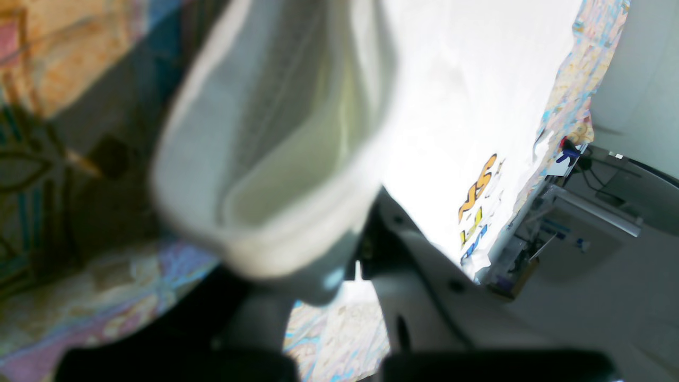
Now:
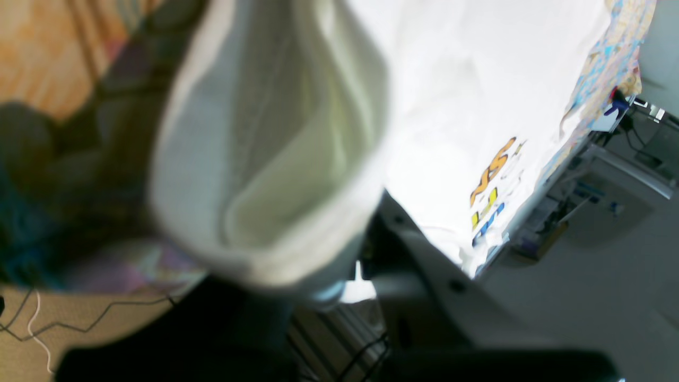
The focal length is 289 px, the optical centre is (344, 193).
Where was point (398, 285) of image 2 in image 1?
on the gripper
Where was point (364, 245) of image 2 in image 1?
on the gripper
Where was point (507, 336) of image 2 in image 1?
on the gripper
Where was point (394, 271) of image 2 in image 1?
on the gripper
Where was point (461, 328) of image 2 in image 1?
on the gripper
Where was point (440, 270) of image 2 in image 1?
on the gripper
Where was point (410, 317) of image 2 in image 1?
on the gripper
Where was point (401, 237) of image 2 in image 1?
on the gripper
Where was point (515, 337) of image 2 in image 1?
on the gripper
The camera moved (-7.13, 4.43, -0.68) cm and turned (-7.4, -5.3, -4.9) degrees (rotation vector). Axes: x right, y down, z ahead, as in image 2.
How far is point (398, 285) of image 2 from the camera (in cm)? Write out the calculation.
Same point in image 1: it moves with the camera, so can't triangulate
Depth by eye ≈ 8.0 cm
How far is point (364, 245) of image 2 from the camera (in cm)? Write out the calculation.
Same point in image 1: it moves with the camera, so can't triangulate
Depth by eye ≈ 9.8 cm
